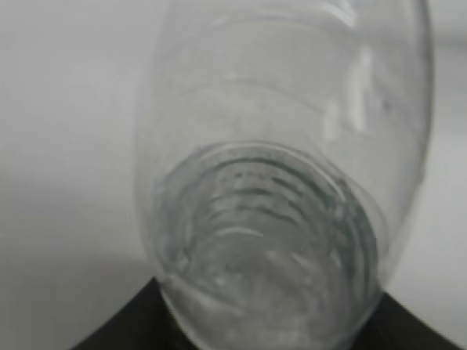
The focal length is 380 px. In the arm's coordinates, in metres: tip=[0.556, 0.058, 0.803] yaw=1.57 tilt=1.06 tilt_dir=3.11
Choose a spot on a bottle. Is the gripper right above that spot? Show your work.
Bottle: at (273, 195)
Going straight down, the gripper lands at: (250, 333)
Offset right in the image ≈ 0.012 m
Offset up in the image ≈ 0.072 m
Image right, in the arm's axes = (cos(yaw), sin(yaw)) = (cos(1.57), sin(1.57)) = (0.001, 1.000)
Image up, in the arm's axes = (-sin(yaw), cos(yaw)) = (-1.000, 0.001)
Move = offset right · image right + offset up · image up = 0.012 · (0.001, 1.000) + 0.072 · (-1.000, 0.001) = (-0.072, 0.012) m
New position = tip + move = (0.556, 0.058) + (-0.072, 0.012) = (0.484, 0.070) m
Length of the move = √((-0.072)² + 0.012²) = 0.073 m
Lined up (within 0.02 m)? 0.073 ≥ 0.02, so no
